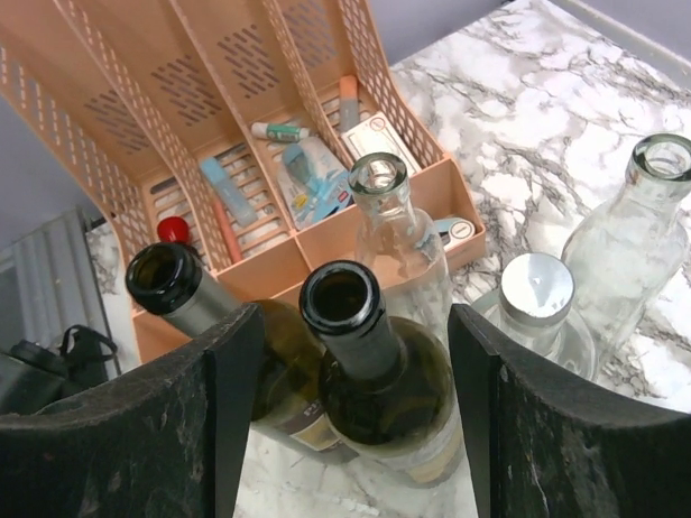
Which half of the frame is the worse place to drop a tool that must not touch the short bottle @ (x=525, y=307), right or left?
A) right B) left
-> A
If you number the objects in this photo along a horizontal line so that the silver cap @ (x=535, y=277) gets a larger number than the wine bottle @ (x=172, y=287), do you start counting from the left or right?
A) left B) right
-> A
To widen the gap between the wine bottle @ (x=172, y=287) and the short bottle @ (x=525, y=307), which way in the picture should the wine bottle @ (x=172, y=287) be slid, left or right?
A) left B) right
-> A
